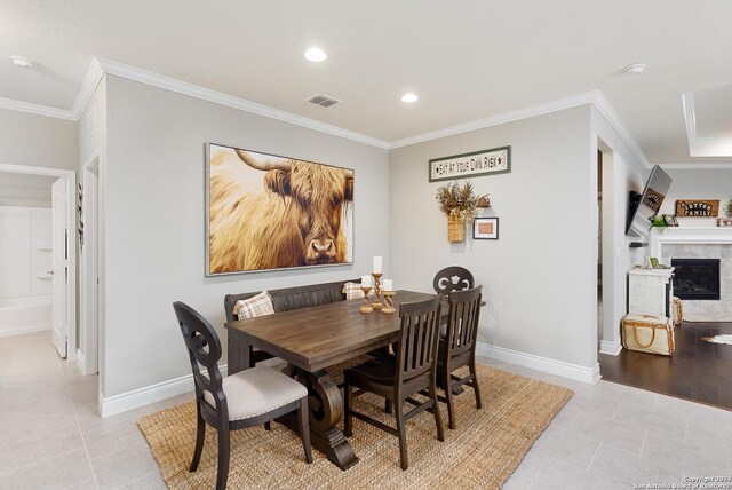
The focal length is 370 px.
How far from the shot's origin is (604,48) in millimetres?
2404

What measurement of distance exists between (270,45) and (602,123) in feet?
10.0

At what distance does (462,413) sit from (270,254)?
2.16m

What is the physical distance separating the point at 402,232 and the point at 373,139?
1236 millimetres

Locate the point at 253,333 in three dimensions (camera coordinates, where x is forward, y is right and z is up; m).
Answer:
(2.23, -0.68, -0.54)

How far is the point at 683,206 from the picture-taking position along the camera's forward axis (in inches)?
239

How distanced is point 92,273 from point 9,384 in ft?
3.59

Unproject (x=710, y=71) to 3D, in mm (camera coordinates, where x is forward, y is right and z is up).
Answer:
(2701, 2524, 1268)

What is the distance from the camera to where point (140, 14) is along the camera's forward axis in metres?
2.05

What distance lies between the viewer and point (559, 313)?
133 inches

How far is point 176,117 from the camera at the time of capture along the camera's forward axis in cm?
296

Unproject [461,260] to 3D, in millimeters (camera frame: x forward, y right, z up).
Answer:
(4145, 1073, -173)

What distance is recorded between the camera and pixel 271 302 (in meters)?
3.01

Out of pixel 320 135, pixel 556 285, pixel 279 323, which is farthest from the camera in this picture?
pixel 320 135

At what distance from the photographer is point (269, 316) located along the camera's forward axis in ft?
8.74

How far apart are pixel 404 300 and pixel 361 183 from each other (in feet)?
6.02

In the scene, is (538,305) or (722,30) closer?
(722,30)

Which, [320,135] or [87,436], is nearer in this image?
[87,436]

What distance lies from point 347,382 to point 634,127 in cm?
419

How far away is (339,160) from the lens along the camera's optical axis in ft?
14.0

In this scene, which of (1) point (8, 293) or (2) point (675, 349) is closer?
(2) point (675, 349)

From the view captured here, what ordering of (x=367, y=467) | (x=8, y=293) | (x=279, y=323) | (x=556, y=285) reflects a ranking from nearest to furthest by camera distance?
(x=367, y=467)
(x=279, y=323)
(x=556, y=285)
(x=8, y=293)

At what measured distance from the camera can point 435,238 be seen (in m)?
4.40
